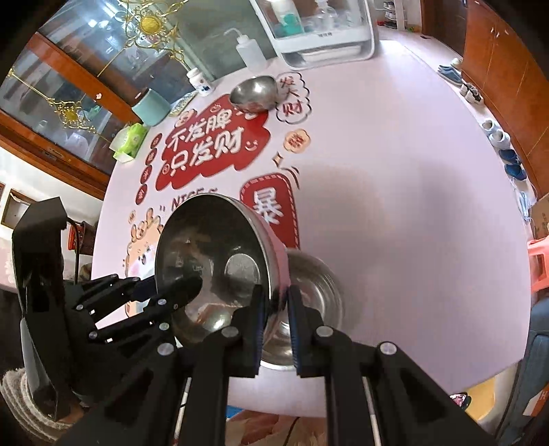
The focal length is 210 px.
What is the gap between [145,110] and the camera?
0.52m

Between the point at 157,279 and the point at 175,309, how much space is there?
0.127ft

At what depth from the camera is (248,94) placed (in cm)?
39.7

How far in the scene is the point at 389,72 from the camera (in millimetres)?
333

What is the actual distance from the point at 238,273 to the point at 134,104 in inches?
28.87

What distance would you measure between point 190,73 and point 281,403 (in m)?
0.81

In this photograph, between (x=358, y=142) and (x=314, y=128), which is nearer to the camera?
(x=358, y=142)

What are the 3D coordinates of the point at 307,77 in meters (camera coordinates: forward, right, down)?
(0.407, 0.081, -0.395)

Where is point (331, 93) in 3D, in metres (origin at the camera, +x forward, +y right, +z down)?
(0.367, 0.123, -0.311)

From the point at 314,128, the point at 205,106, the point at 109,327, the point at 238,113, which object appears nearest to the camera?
the point at 109,327

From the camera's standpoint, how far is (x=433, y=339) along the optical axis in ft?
0.67

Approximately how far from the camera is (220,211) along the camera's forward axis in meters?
0.16

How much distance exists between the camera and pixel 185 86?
0.59m

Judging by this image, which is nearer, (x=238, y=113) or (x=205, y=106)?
(x=238, y=113)

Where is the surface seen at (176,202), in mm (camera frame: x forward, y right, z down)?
(426, -219, -75)

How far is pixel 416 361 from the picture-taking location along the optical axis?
0.668 ft

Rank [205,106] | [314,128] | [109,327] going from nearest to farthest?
[109,327], [314,128], [205,106]

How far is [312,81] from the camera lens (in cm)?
39.6

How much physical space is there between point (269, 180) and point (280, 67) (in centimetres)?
40.1

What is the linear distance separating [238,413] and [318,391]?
0.14 m

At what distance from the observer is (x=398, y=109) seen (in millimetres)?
304

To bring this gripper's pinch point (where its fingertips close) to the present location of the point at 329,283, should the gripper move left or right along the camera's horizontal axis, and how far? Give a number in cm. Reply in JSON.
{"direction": "right", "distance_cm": 6.1}

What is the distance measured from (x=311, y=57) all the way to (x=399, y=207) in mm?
428

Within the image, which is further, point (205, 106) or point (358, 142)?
point (205, 106)

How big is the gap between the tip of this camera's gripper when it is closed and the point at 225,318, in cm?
6.7

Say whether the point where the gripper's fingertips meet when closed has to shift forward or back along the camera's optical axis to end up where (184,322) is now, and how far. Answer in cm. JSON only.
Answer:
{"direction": "forward", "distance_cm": 2.8}

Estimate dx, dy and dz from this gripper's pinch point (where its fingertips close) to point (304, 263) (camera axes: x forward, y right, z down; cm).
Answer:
(11.1, 3.3, -0.4)
